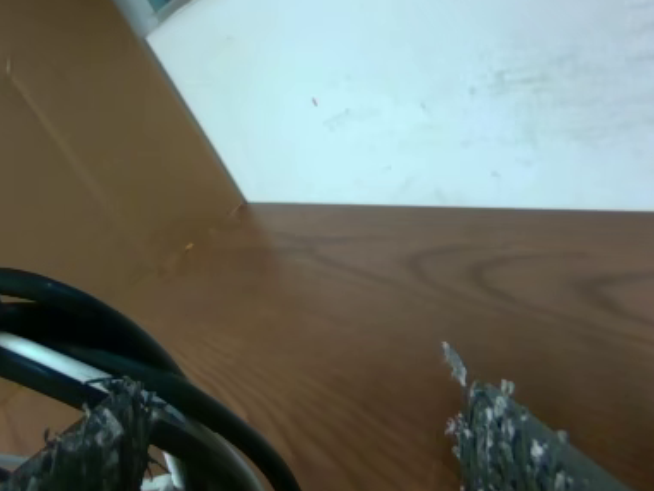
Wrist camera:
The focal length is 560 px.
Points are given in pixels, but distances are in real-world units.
[request] What is the direct line distance between the spot at (0, 83) and the spot at (294, 117)? A rough figure will do.
[reply] approx 46 centimetres
[request] What is the direct line distance between the spot at (529, 263) and the spot at (443, 323)? A rough figure will do.
[reply] approx 10 centimetres
[request] What is the direct line distance between the spot at (48, 81) and the spot at (79, 11)? A rough figure will do.
[reply] approx 13 centimetres
[request] Work out how far the spot at (443, 323) is from the camera's viewpoint. A rough figure will do.
[reply] Depth: 51 centimetres.
[request] Could you figure out which of the spot at (529, 263) and the spot at (0, 83) is farther away?
[reply] The spot at (0, 83) lies farther out.
[request] Find the distance between the spot at (339, 251) and the camera. A rough figure will do.
[reply] 72 centimetres or so.
[request] how far away is the spot at (48, 81) from the camera in this shot
A rough figure will do.
[reply] Looks like 85 centimetres.
